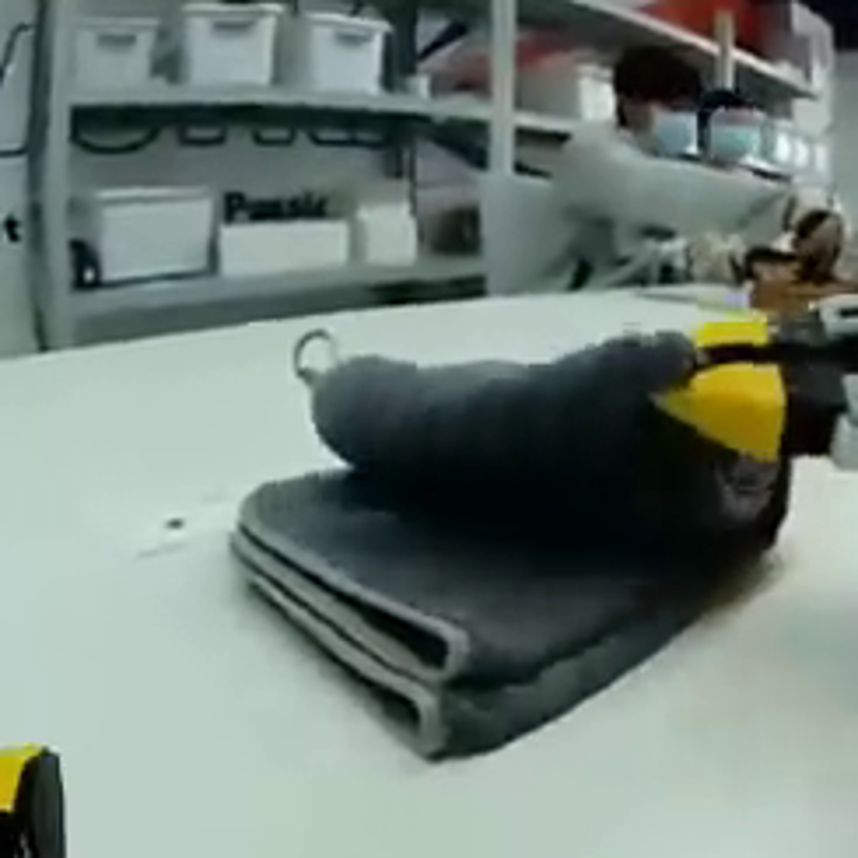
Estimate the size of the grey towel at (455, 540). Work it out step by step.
Real span ≈ 16.2 cm
Endpoints: (319, 647), (692, 357)
Span in pixels = √((692 − 319)² + (647 − 357)²) = 472 px
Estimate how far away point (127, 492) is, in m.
0.392
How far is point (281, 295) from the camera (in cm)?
268.3
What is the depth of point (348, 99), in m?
2.076
